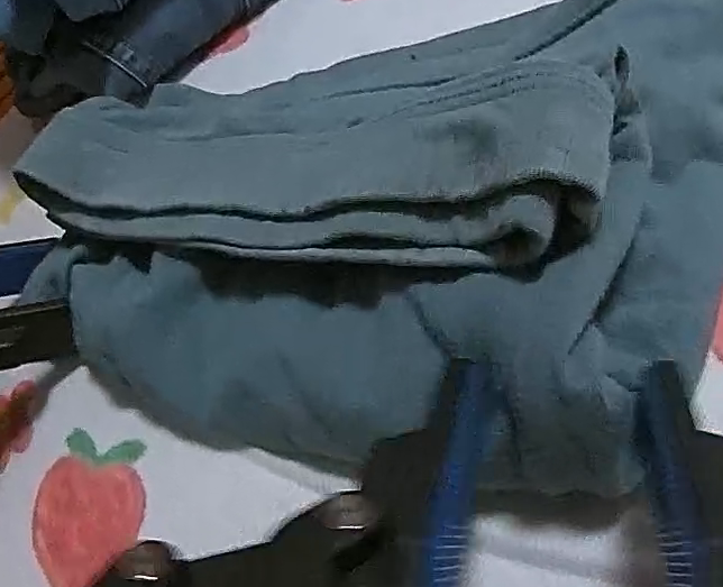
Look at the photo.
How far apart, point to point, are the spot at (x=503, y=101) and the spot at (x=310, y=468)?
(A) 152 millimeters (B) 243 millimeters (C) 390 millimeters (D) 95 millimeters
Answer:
(D)
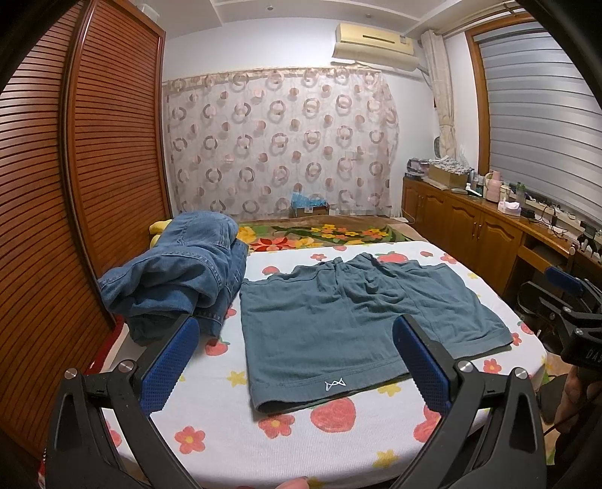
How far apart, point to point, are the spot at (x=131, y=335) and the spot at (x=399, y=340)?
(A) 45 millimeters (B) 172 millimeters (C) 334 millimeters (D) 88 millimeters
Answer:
(C)
